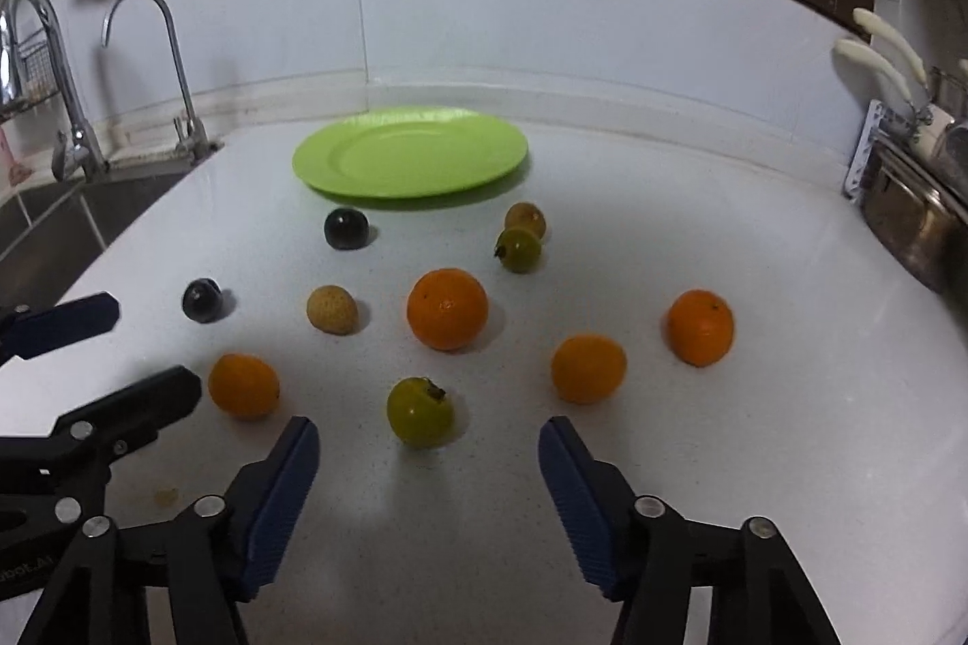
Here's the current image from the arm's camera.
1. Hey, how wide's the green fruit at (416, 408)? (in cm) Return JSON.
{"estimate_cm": 2.7}
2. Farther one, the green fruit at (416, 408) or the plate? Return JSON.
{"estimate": "plate"}
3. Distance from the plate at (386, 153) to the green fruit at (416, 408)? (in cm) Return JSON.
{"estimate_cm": 29.7}
